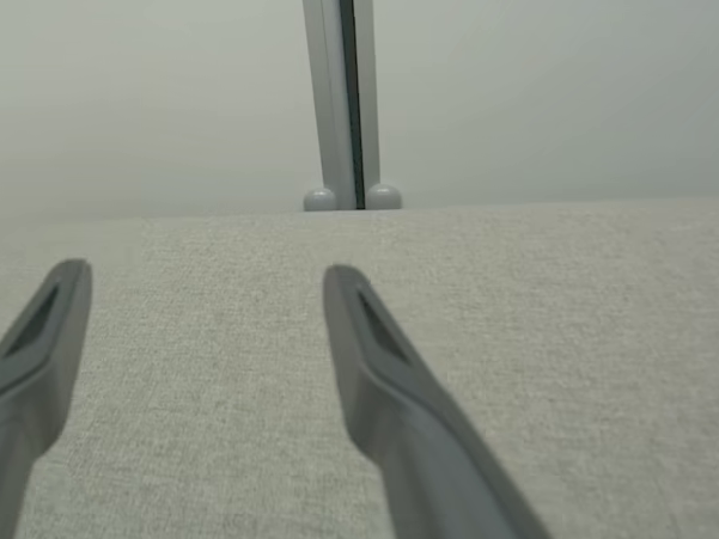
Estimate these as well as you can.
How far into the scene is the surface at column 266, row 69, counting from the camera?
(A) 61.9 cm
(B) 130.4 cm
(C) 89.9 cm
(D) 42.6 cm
(A) 61.9 cm
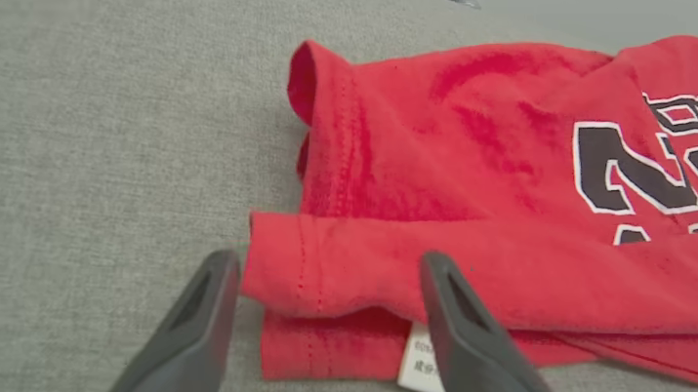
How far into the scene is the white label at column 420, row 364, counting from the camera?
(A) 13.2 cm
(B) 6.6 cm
(A) 13.2 cm
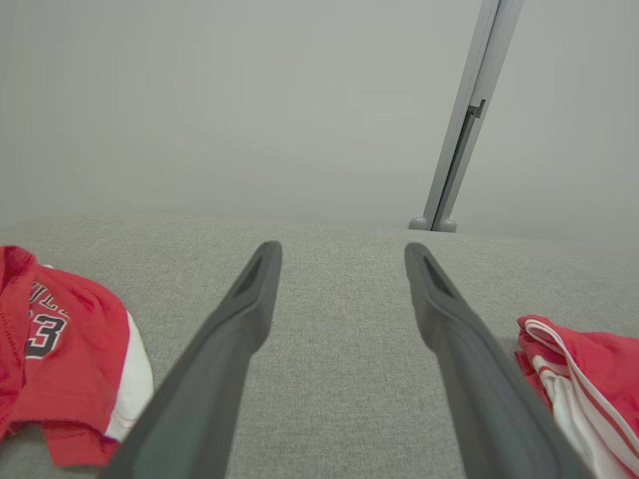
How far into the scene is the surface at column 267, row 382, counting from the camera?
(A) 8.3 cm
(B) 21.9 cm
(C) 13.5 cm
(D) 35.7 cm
(B) 21.9 cm
